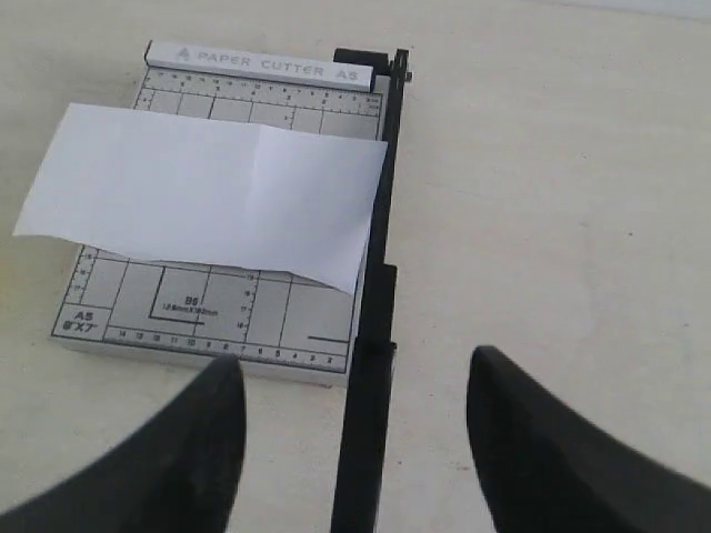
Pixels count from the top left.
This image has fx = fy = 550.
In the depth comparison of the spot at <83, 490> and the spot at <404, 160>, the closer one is the spot at <83, 490>.
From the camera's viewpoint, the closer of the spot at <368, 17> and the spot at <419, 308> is the spot at <419, 308>.
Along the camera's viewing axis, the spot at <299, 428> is 13.0 inches out.
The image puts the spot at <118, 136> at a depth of 14.6 inches.
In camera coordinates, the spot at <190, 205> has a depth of 13.8 inches.
